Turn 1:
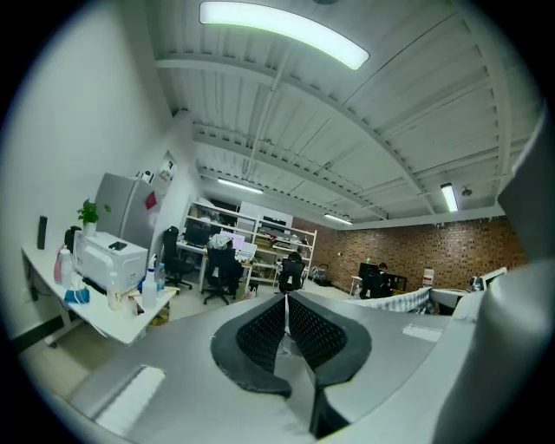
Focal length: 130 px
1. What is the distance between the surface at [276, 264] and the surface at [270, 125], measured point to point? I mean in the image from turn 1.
Approx. 3.27 metres.
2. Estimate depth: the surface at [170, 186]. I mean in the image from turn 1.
Approx. 1.70 metres.
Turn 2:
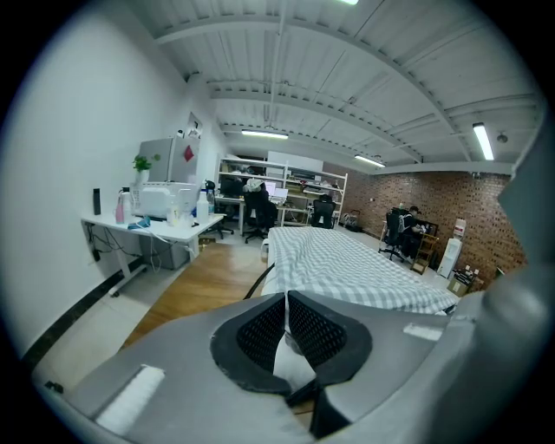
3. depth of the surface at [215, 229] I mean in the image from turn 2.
Approx. 2.58 metres.
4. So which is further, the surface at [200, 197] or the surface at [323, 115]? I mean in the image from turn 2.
The surface at [323, 115].
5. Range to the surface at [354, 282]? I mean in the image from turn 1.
Approx. 3.73 metres.
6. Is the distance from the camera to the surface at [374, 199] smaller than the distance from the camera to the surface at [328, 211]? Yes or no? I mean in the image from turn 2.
No.
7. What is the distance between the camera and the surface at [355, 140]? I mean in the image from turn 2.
Approx. 2.93 metres.
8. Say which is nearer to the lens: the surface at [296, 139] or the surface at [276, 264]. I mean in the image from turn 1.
The surface at [296, 139].
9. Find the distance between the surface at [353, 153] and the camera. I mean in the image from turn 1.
Approx. 1.74 metres.
